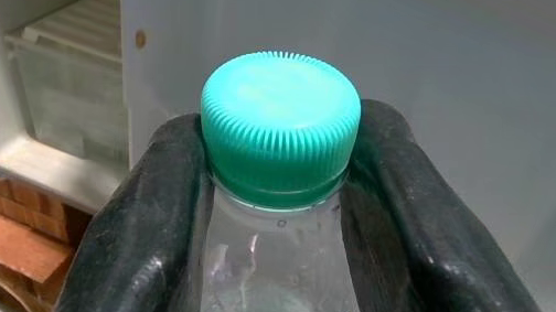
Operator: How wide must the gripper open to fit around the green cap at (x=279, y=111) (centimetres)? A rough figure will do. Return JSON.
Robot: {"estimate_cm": 3}
